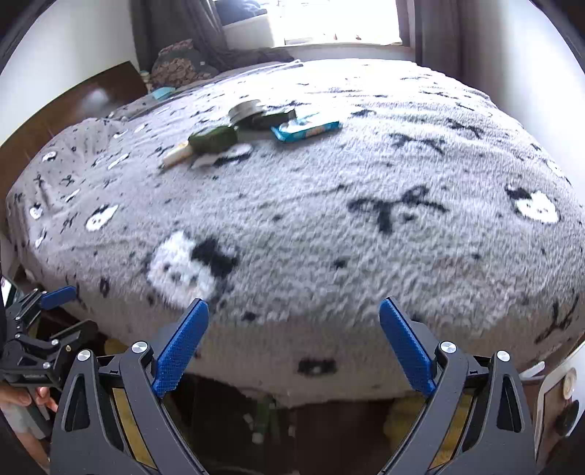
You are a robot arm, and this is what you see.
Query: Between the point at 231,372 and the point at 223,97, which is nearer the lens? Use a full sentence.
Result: Between the point at 223,97 and the point at 231,372, the one more in the foreground is the point at 231,372.
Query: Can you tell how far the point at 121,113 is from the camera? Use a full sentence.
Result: The camera is separated from the point at 121,113 by 83.4 cm.
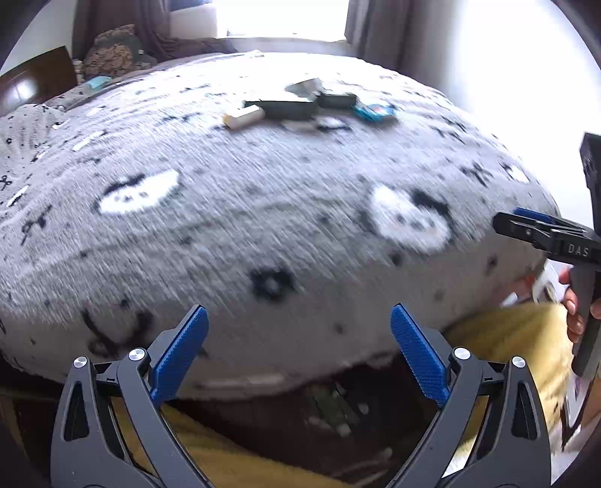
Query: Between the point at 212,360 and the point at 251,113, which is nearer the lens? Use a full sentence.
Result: Between the point at 251,113 and the point at 212,360, the one more in the foreground is the point at 212,360.
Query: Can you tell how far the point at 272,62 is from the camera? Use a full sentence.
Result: The camera is separated from the point at 272,62 by 64.2 cm.
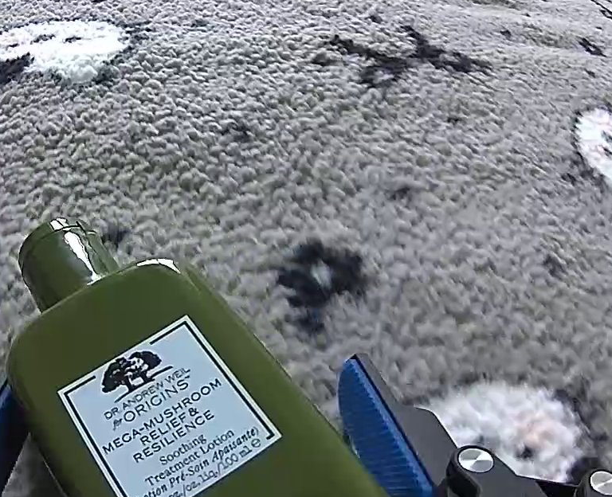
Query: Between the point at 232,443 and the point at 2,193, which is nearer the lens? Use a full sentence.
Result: Between the point at 2,193 and the point at 232,443, the one more in the foreground is the point at 232,443.
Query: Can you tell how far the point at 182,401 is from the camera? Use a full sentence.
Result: The camera is separated from the point at 182,401 by 8.2 cm.
